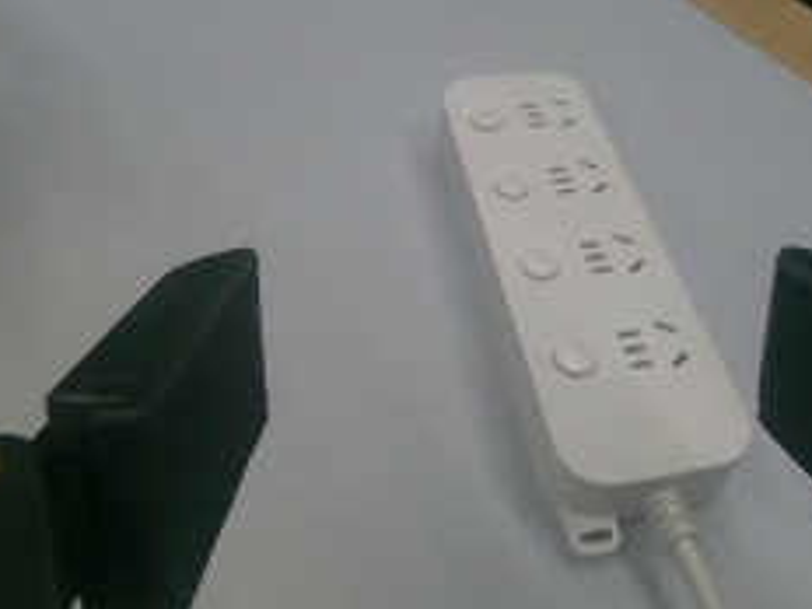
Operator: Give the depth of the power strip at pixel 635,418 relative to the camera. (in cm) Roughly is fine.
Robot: 24 cm.
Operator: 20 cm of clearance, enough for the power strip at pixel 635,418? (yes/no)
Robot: Yes.
